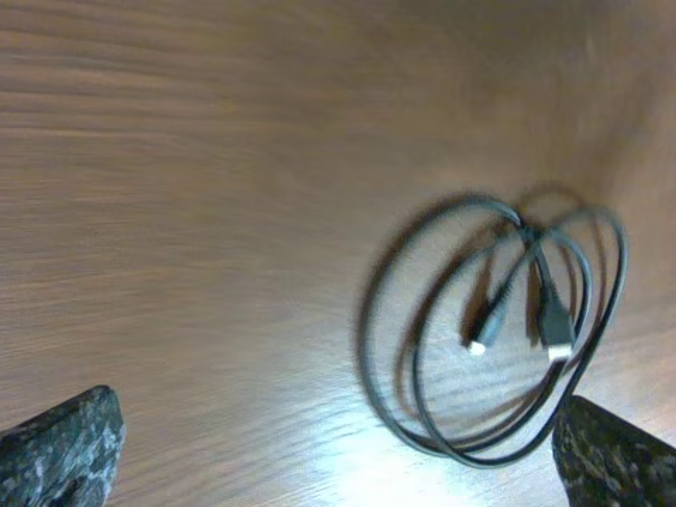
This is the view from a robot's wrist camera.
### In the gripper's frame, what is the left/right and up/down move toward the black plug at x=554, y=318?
0.136 m to the right, 0.099 m down

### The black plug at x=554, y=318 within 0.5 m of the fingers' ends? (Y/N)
Y

